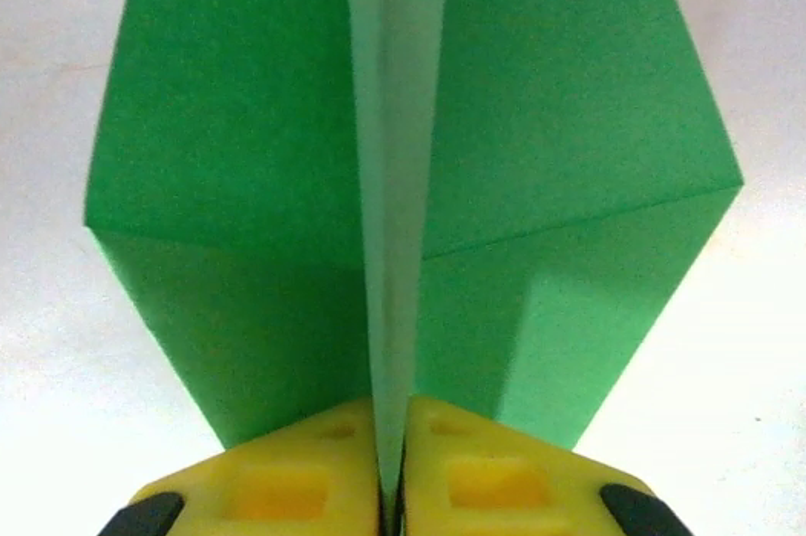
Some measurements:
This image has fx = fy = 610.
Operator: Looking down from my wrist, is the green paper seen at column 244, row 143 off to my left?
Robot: Yes.
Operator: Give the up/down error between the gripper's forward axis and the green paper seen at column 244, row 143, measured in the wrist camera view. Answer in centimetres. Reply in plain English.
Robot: Roughly 4.5 centimetres up.
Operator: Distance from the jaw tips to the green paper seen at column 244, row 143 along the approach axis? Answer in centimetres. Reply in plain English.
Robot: The green paper seen at column 244, row 143: 0.6 centimetres.
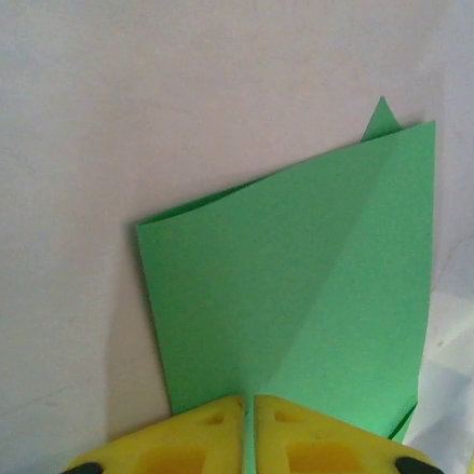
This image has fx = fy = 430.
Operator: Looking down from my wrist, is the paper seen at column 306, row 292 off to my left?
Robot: No.
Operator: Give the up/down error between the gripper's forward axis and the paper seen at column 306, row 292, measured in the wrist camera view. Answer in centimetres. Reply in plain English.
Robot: Roughly 2.1 centimetres up.
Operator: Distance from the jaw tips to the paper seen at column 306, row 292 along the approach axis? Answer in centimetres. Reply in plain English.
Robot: The paper seen at column 306, row 292: 1.8 centimetres.
